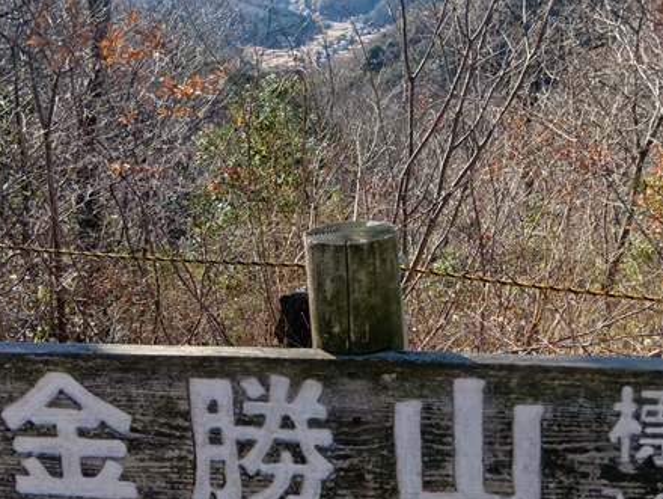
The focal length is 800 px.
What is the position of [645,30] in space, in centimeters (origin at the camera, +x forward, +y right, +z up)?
(569, 228, 158)

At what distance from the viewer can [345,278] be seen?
4.52 ft

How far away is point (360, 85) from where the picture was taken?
24.0ft

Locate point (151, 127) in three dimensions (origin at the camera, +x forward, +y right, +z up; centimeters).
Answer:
(747, -167, 113)

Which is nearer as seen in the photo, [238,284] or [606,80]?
[238,284]

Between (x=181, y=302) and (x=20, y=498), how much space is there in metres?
3.16

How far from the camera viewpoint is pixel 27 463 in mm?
1507

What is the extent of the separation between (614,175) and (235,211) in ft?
9.84

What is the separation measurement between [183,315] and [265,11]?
2990 mm

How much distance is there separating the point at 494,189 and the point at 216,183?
2860 millimetres

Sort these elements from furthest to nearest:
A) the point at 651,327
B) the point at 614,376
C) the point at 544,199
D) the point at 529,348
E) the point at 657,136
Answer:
the point at 657,136 > the point at 544,199 > the point at 651,327 > the point at 529,348 > the point at 614,376

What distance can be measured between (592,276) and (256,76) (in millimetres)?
2503

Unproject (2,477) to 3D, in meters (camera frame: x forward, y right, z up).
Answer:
(1.52, -0.61, -0.43)

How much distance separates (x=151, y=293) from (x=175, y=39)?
6.15m

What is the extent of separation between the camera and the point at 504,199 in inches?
193

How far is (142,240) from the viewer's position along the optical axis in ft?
17.3

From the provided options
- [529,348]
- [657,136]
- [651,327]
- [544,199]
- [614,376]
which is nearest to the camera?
[614,376]

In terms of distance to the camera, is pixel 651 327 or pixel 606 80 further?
pixel 606 80

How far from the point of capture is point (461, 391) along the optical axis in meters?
1.33

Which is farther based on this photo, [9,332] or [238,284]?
[238,284]

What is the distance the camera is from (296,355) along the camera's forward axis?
1.37m

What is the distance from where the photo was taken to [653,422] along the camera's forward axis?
50.7 inches

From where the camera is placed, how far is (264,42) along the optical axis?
232 inches
